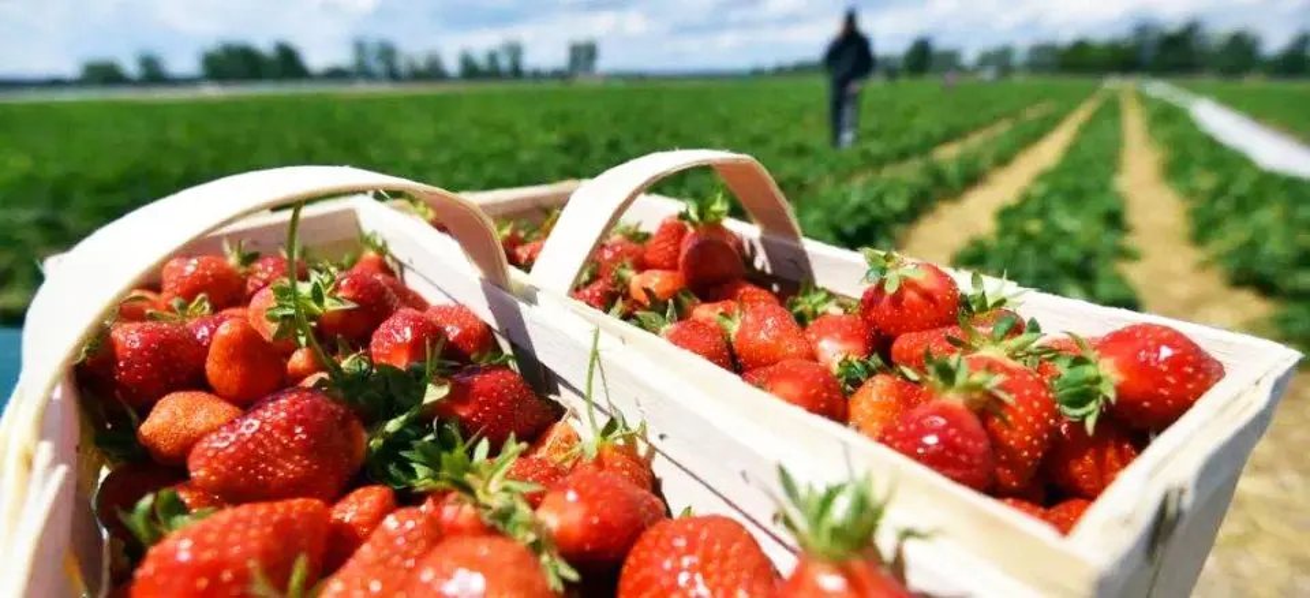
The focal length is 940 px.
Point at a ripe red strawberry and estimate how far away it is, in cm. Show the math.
Location: (281, 451)
Edge pixels: (187, 468), (363, 432)
Span in the image = sqrt((363 - 187)^2 + (468 - 432)^2) = 180 px
Physical span ≈ 5.1 cm
Distance from the camera = focal length * physical span / span in the image = 940 * 5.1 / 180 = 26.6 cm
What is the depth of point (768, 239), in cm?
38.0
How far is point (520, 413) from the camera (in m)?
0.291
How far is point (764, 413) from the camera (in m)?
0.249
